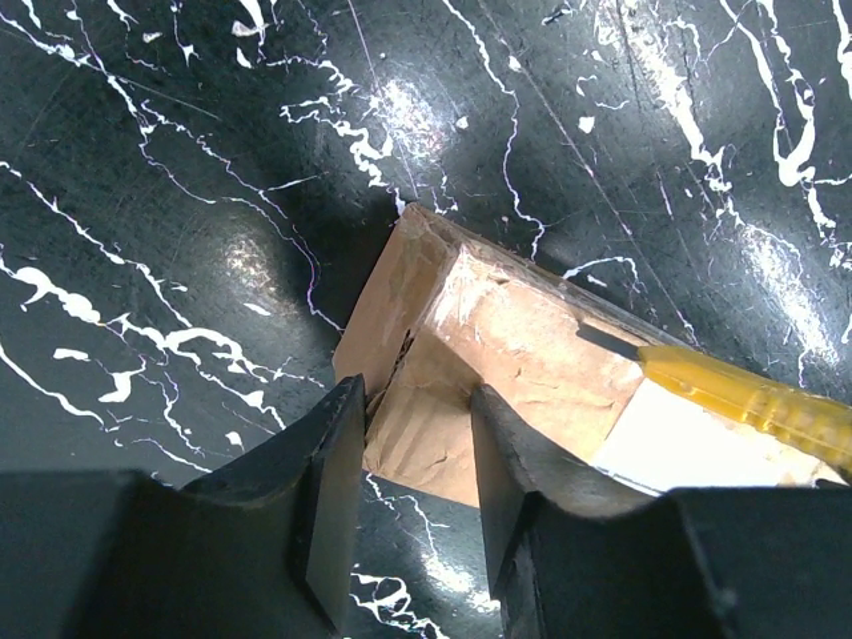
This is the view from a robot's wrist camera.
Prompt: The yellow utility knife, relative to the gripper: left side or right side?
Response: Right.

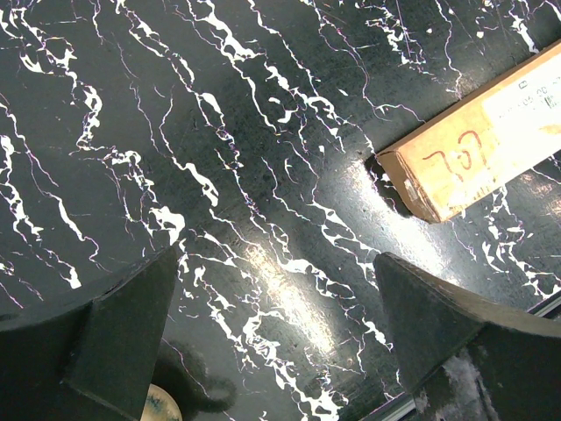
Prompt: The box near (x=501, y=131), relative to the gripper: left side or right side?
Response: Right.

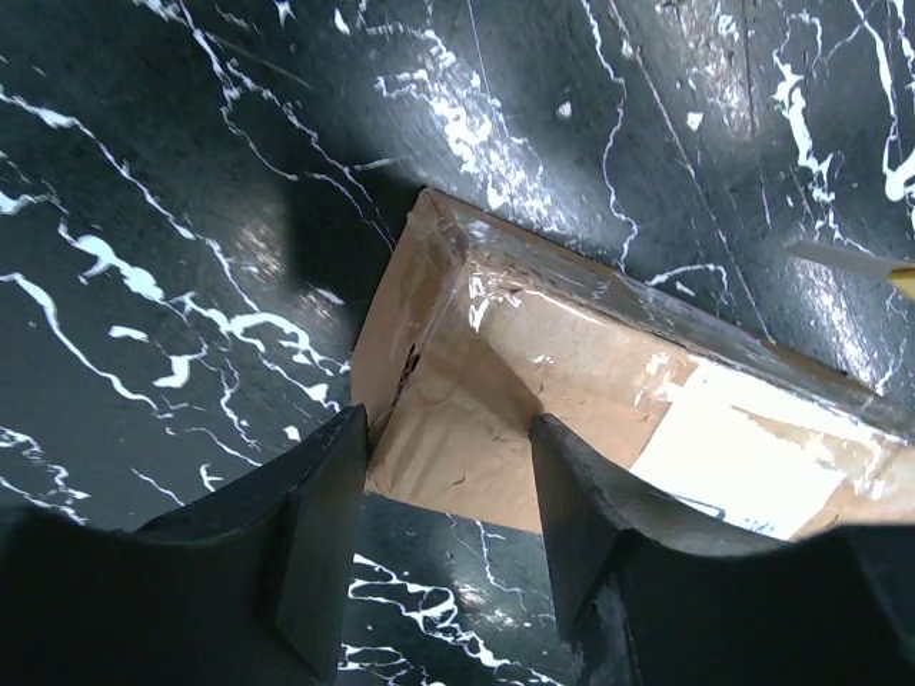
Prompt: The yellow utility knife, relative to the gripper: left side or right side?
Response: Right.

